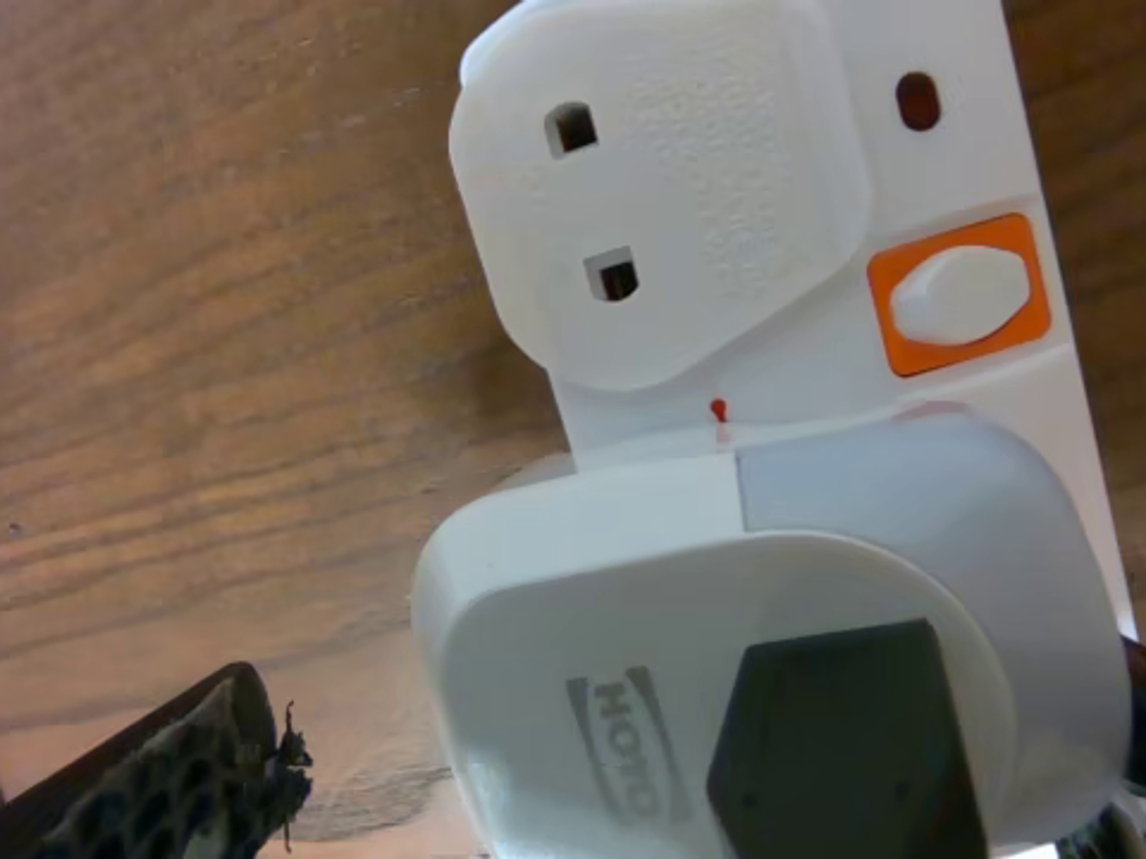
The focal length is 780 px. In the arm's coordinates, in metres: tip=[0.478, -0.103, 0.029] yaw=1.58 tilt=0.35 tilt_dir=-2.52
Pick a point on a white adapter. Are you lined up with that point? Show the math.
White adapter: pixel (746, 163)
Going straight down, the gripper lands at: (611, 710)
Error right in the image ~ 0.015 m
Error up in the image ~ 0.066 m
Image right, in the arm's axes = (cos(yaw), sin(yaw)) = (cos(1.58), sin(1.58)) = (-0.009, 1.000)
Image up, in the arm's axes = (-sin(yaw), cos(yaw)) = (-1.000, -0.009)
Move = error right * image right + error up * image up = 0.015 * (-0.009, 1.000) + 0.066 * (-1.000, -0.009) = (-0.066, 0.014) m
Goal = tip + move = (0.478, -0.103) + (-0.066, 0.014) = (0.412, -0.089) m
Length of the move = sqrt((-0.066)**2 + 0.014**2) = 0.067 m
Lined up (within 0.02 m)? 0.067 >= 0.02, so no
